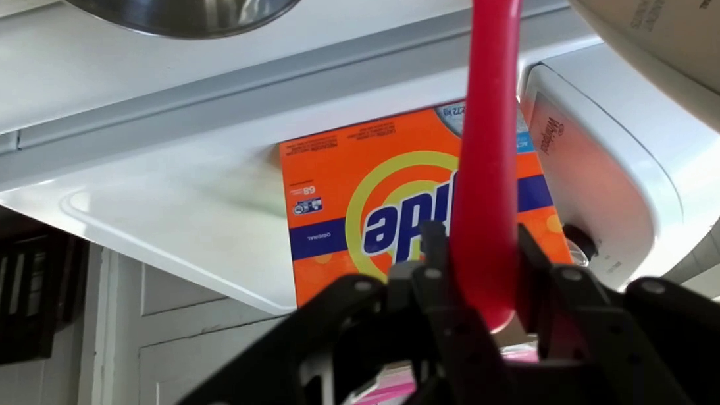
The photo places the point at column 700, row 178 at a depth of 36.5 centimetres.
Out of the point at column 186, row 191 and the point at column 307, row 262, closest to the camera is the point at column 307, row 262.
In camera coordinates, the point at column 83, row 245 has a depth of 155.5 centimetres.
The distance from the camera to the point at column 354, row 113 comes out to 42.8 centimetres.
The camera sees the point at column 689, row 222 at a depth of 39.1 centimetres.
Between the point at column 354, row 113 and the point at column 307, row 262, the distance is 13.6 centimetres.
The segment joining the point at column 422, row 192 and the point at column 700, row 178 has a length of 21.8 centimetres.
